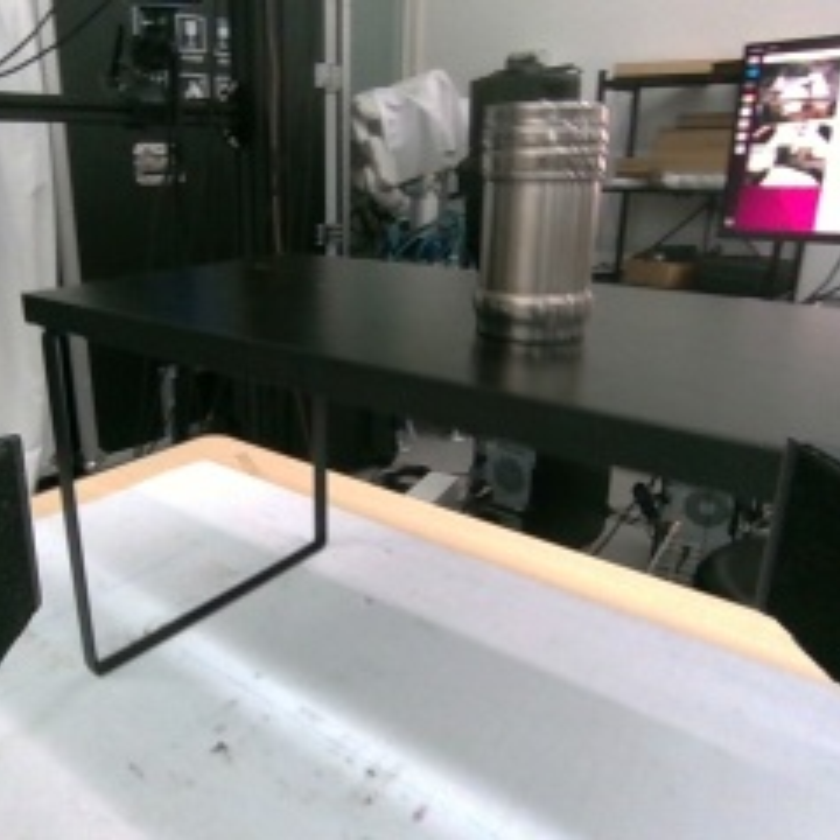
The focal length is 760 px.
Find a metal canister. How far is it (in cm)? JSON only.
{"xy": [537, 218], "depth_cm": 25.4}
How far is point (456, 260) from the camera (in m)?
2.444
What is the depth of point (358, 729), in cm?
39.0
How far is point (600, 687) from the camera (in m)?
0.417
